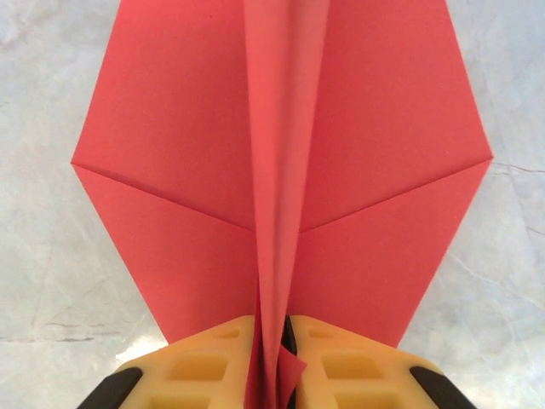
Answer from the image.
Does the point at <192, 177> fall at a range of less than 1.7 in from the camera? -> No.
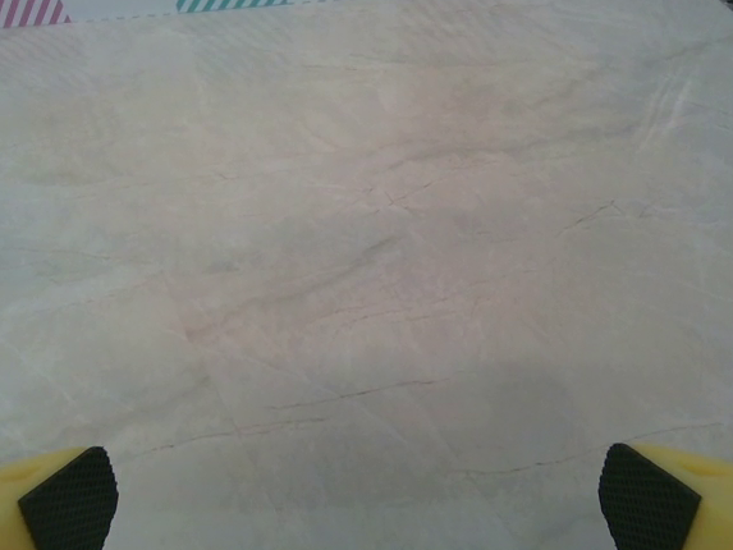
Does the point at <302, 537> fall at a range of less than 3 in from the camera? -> No.
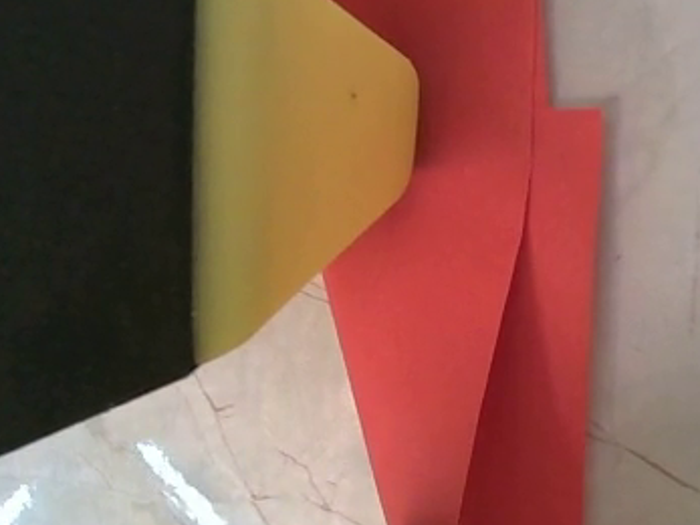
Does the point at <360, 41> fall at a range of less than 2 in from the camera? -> No.
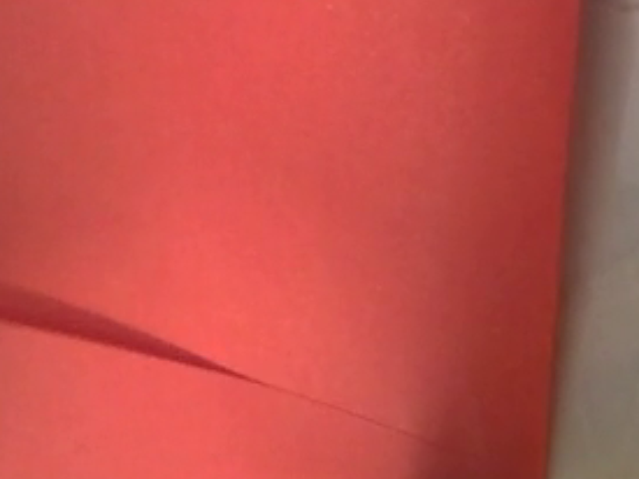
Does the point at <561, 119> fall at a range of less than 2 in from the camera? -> No.
